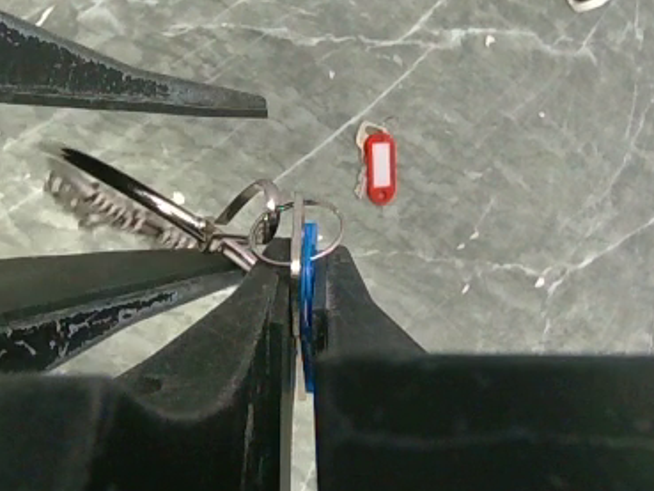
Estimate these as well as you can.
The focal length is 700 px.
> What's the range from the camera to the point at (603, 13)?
57.1 centimeters.
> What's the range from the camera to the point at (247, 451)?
5.6 centimeters.
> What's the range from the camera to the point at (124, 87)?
13.9 centimeters.
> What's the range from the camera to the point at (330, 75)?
45.5 centimeters.
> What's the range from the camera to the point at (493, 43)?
51.8 centimeters.
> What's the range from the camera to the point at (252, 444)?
5.9 centimeters.
